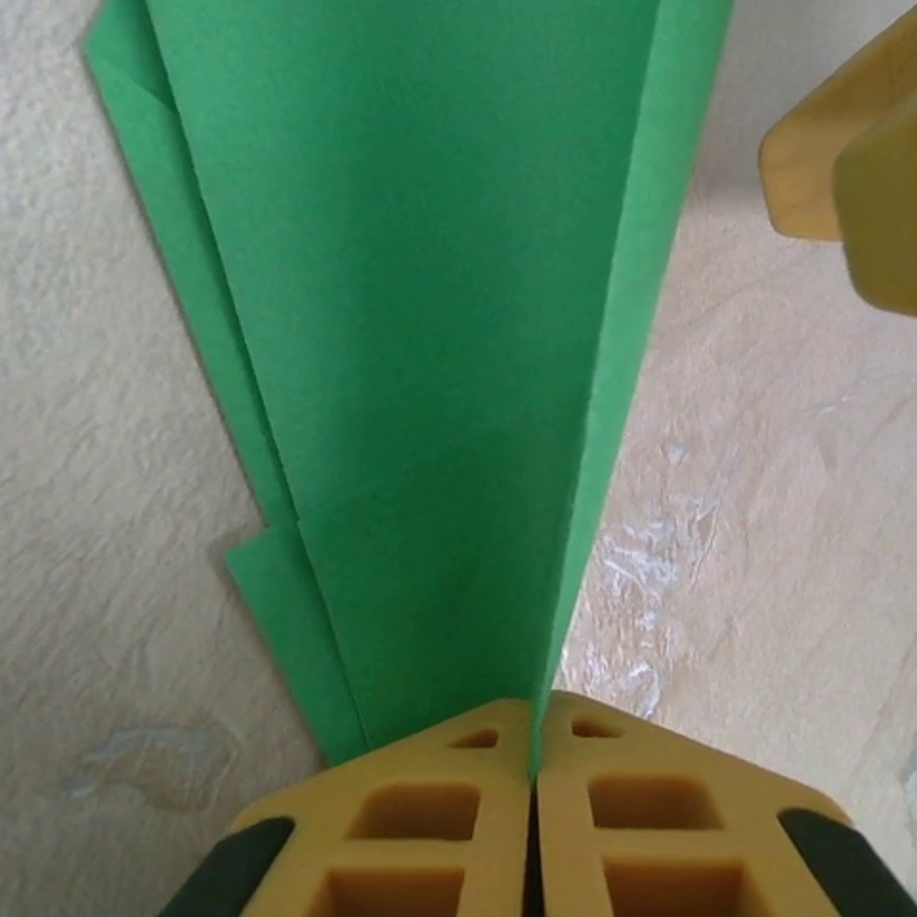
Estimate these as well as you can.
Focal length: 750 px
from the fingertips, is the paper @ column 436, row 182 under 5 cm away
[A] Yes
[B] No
B
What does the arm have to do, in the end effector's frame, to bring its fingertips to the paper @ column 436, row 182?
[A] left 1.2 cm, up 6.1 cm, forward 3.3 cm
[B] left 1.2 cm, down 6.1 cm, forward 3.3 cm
A
